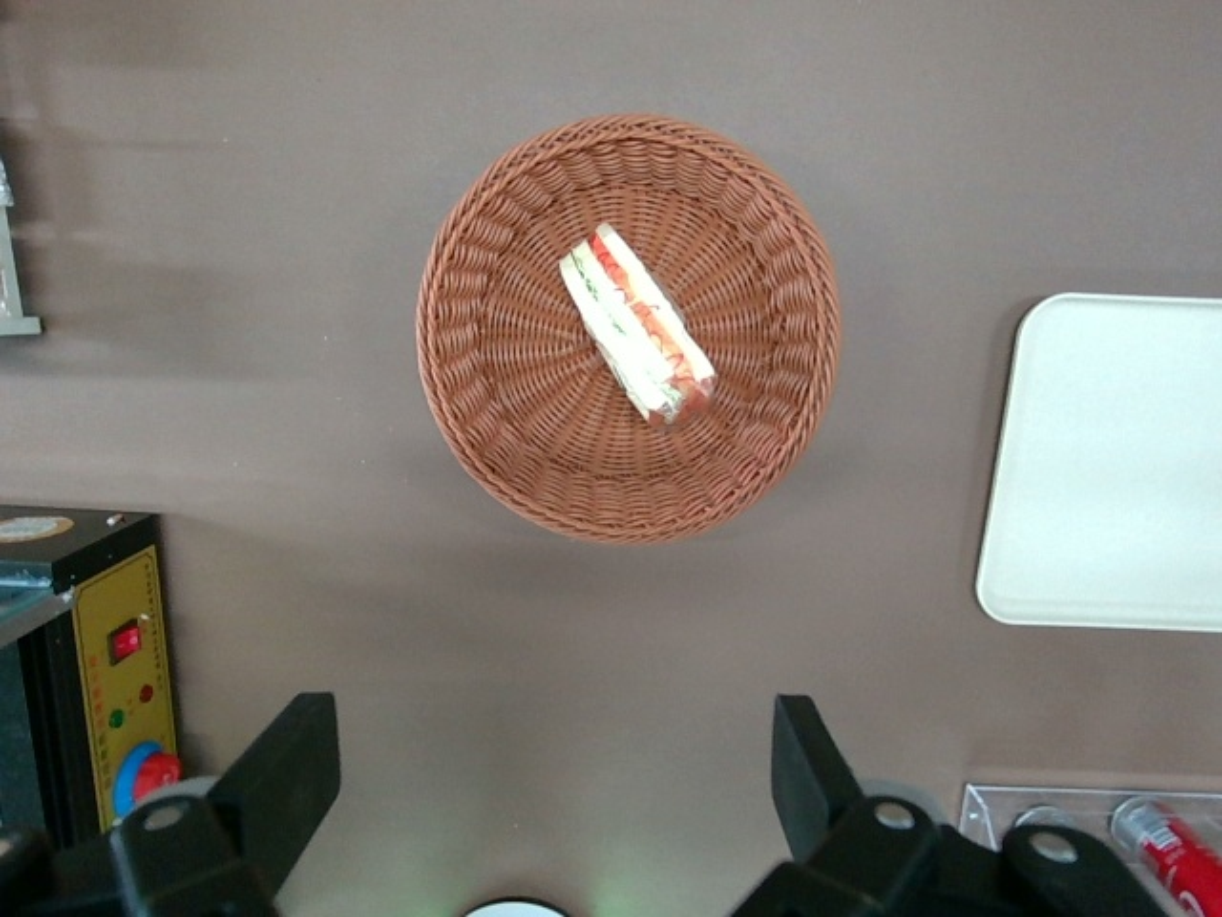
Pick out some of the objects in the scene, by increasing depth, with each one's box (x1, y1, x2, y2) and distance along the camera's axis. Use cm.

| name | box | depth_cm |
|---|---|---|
| wrapped sandwich | [559, 224, 716, 426] | 47.0 |
| black and yellow machine | [0, 506, 181, 848] | 53.2 |
| brown wicker basket | [416, 117, 840, 543] | 56.6 |
| white tray | [976, 294, 1222, 630] | 59.3 |
| red soda can | [1109, 797, 1222, 917] | 59.7 |

